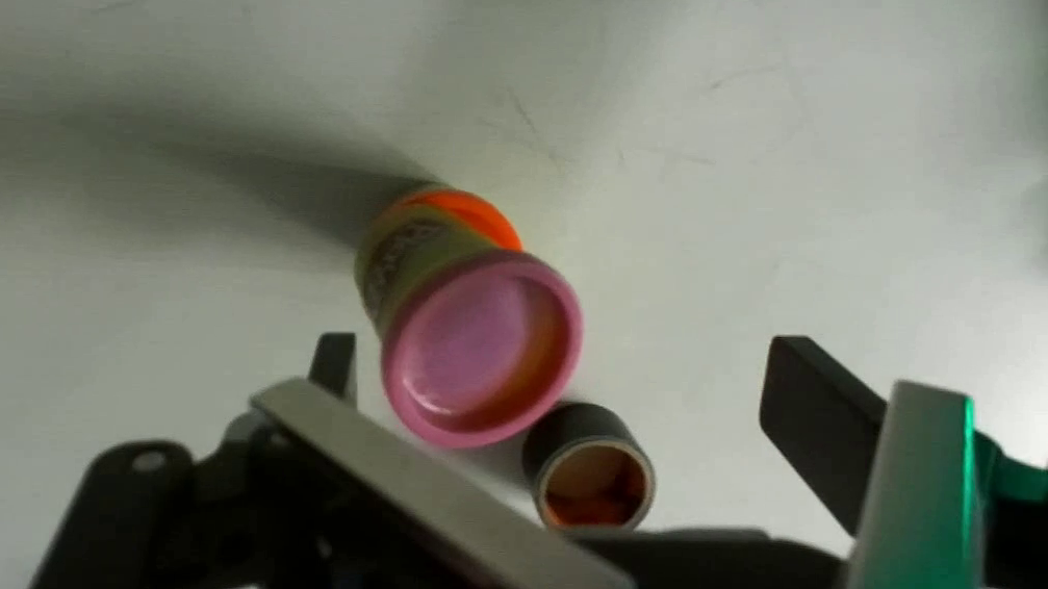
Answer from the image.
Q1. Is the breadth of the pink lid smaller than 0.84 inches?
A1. no

